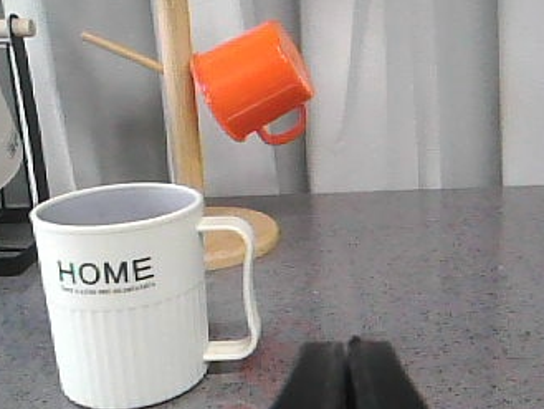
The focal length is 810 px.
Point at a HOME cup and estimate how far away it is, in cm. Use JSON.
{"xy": [121, 247], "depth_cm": 37.7}
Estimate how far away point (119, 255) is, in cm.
37.8
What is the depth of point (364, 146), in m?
0.764
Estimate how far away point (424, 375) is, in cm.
42.6
